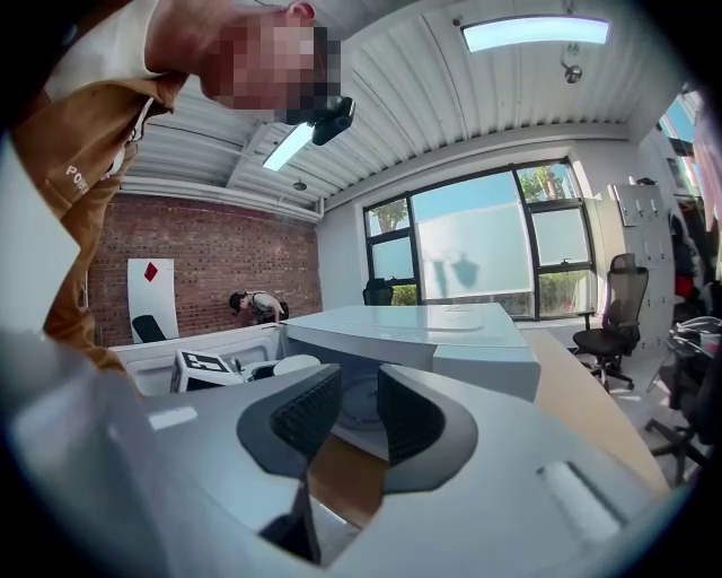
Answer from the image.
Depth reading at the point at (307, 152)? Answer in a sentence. That's 1.95 m.
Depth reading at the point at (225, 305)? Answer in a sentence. That's 2.24 m.
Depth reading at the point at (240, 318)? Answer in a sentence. That's 2.39 m.
